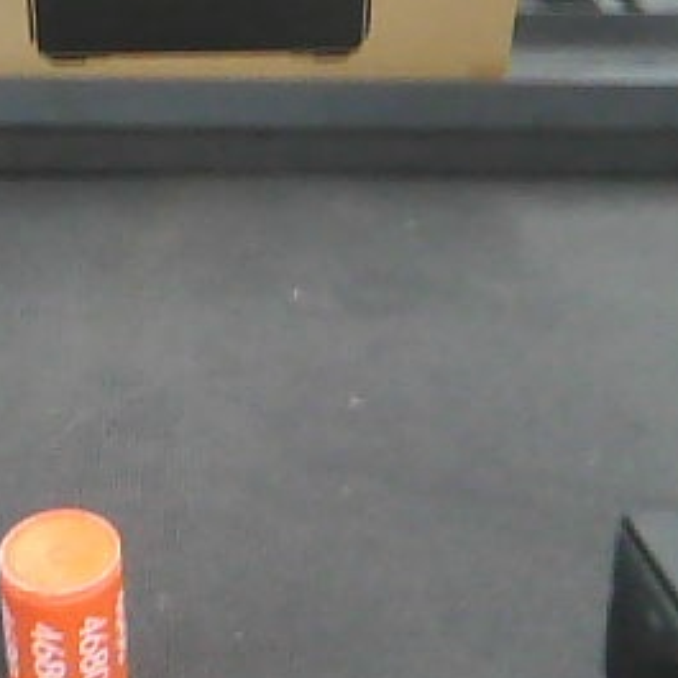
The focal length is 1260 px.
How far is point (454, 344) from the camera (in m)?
0.734
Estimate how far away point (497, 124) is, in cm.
90.5
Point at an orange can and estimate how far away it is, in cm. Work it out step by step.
Pixel: (62, 553)
Opposite edges: (4, 633), (124, 626)
Size in the image = √((124 - 4)² + (633 - 626)²) = 120 px
Physical size ≈ 4.4 cm
Depth = focal length · physical size / size in the image = 1260 · 4.4 / 120 = 46.2 cm
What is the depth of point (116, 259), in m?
0.820
